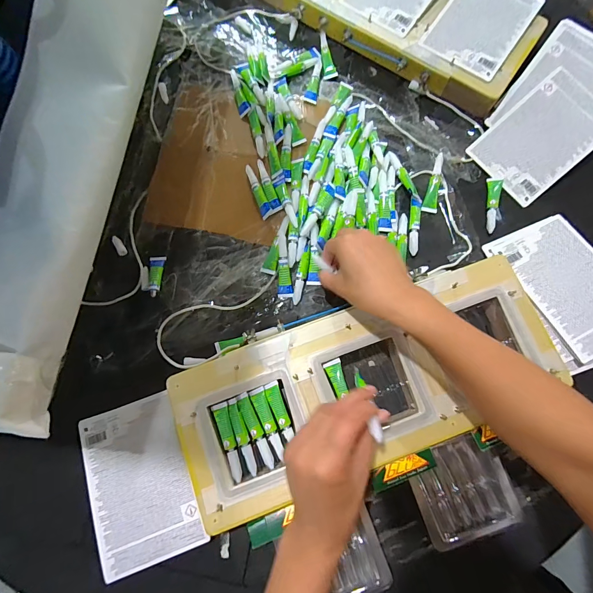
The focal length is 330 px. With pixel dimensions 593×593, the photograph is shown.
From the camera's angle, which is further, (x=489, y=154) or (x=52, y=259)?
(x=489, y=154)

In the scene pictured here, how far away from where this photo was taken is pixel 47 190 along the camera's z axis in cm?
28.1

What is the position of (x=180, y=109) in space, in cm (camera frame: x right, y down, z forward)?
(-17.3, -27.7, 48.6)

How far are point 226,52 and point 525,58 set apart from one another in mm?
436

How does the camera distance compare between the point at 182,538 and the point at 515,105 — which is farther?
the point at 515,105

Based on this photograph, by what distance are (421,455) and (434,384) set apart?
76 mm

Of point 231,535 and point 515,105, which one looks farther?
point 515,105

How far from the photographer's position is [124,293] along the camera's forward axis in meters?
0.424

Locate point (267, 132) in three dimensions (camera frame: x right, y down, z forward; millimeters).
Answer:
(-41, -230, 459)

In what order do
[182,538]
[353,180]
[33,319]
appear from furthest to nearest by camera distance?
[353,180] > [182,538] > [33,319]

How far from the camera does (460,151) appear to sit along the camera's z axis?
47.1 centimetres

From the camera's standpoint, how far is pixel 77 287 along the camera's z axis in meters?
0.294

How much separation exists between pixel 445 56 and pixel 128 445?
65.4cm

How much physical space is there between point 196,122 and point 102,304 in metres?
0.290

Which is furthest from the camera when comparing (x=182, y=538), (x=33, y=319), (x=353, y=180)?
(x=353, y=180)

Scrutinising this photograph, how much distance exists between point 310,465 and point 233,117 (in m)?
0.465

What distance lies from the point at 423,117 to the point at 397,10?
6.16 inches

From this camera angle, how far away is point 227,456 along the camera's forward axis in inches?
13.80

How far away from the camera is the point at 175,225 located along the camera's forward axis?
0.446 m

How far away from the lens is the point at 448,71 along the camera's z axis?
459mm

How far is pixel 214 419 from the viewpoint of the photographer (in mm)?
361

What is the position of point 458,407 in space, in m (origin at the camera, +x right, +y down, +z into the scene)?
(0.177, 0.121, 0.358)

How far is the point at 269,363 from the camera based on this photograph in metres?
0.370
